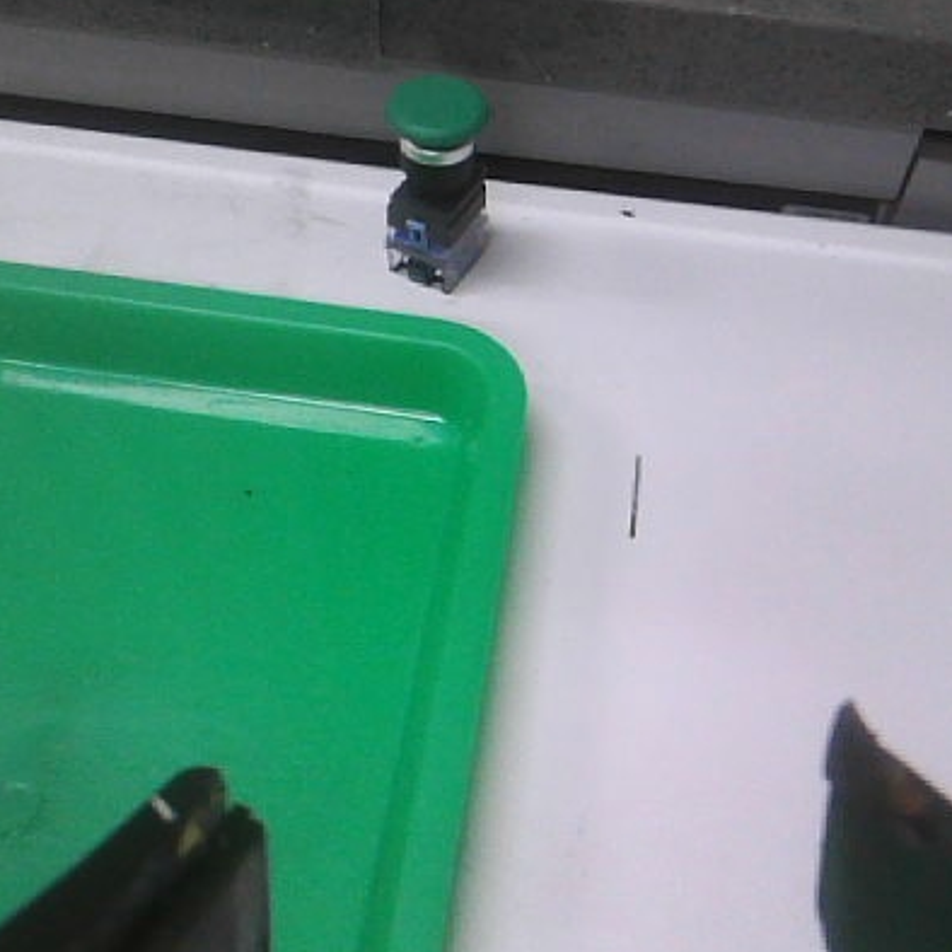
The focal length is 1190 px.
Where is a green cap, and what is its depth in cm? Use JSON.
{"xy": [436, 112], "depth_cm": 44.0}
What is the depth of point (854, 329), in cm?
49.2
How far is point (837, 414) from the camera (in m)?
0.464
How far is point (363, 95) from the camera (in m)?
0.515
